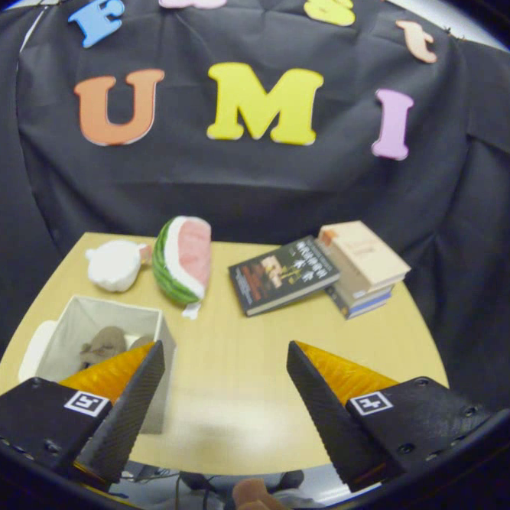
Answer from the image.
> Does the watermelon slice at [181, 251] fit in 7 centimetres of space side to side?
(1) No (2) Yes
(1)
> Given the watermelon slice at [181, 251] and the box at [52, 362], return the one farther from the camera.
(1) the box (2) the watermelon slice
(2)
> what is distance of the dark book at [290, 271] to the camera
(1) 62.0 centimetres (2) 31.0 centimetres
(1)
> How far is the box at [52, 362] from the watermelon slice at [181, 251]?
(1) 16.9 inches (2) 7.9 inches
(1)
